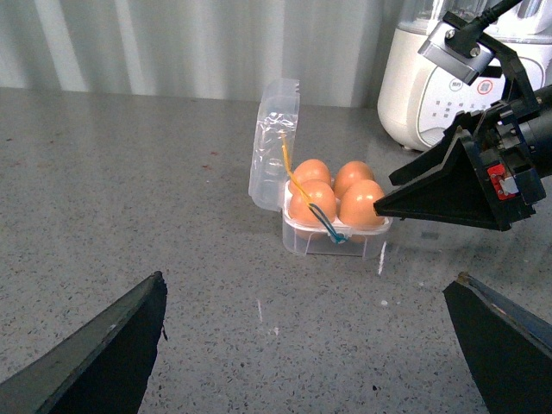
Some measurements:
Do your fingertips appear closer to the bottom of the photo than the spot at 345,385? No.
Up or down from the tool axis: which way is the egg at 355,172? You'd move down.
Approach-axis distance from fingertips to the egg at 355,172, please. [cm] It's 23.0 cm.
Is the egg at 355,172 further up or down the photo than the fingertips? In the photo, the egg at 355,172 appears further up.
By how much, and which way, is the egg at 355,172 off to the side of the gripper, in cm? Estimate: 6.9 cm to the right.
